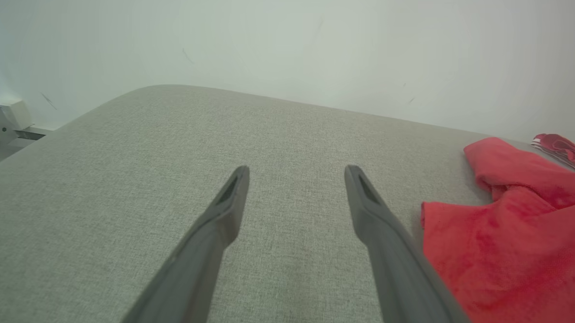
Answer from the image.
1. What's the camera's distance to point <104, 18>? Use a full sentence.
Measured from the camera, point <104, 18> is 58.7 centimeters away.
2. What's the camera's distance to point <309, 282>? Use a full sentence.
Measured from the camera, point <309, 282> is 17.7 centimeters away.
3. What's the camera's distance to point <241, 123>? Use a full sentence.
Measured from the camera, point <241, 123> is 34.9 centimeters away.
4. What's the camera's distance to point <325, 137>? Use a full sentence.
Measured from the camera, point <325, 137> is 34.0 centimeters away.
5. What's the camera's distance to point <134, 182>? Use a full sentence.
Measured from the camera, point <134, 182> is 23.6 centimeters away.
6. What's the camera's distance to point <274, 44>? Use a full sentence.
Measured from the camera, point <274, 44> is 59.0 centimeters away.
